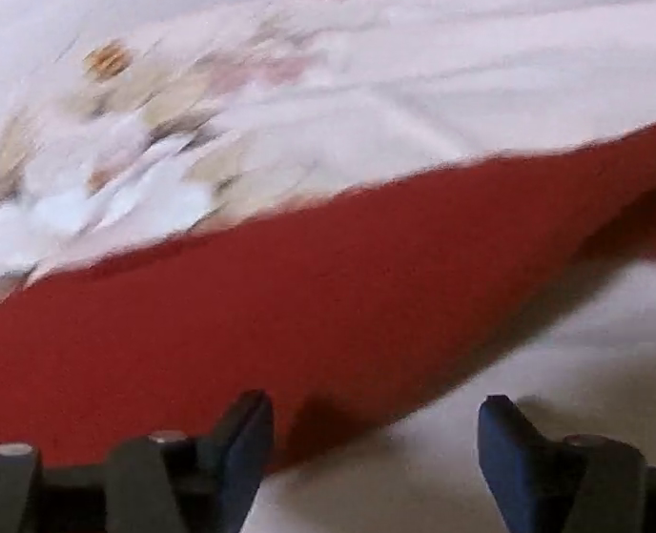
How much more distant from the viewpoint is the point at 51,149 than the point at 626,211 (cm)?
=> The range offset of the point at 51,149 beyond the point at 626,211 is 12.7 cm.
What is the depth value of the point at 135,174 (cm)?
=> The distance from the camera to the point at 135,174 is 28.1 cm.
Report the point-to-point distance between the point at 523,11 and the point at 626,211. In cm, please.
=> Straight-line distance, the point at 523,11 to the point at 626,211: 13.2 cm.
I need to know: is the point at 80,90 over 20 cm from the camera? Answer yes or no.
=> yes
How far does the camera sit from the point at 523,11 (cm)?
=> In camera coordinates, the point at 523,11 has a depth of 28.1 cm.
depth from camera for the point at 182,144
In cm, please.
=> The camera sees the point at 182,144 at a depth of 28.5 cm.
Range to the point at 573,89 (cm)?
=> The estimated depth of the point at 573,89 from the camera is 24.1 cm.
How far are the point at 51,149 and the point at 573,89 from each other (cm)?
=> The straight-line distance between the point at 51,149 and the point at 573,89 is 23.2 cm.
